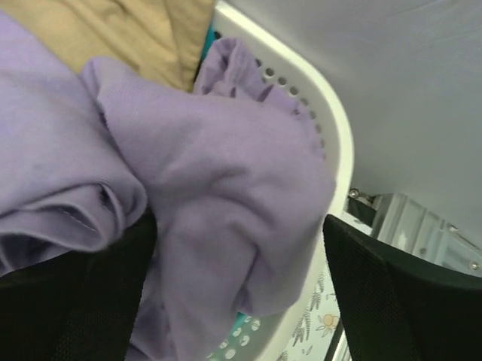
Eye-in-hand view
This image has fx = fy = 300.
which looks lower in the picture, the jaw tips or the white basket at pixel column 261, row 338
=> the white basket at pixel column 261, row 338
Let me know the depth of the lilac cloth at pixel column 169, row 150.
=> 120 mm
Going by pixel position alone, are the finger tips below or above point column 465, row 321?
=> above
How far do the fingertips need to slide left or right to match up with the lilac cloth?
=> left: 28 mm
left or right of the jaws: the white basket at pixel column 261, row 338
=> right
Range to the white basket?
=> 178 mm
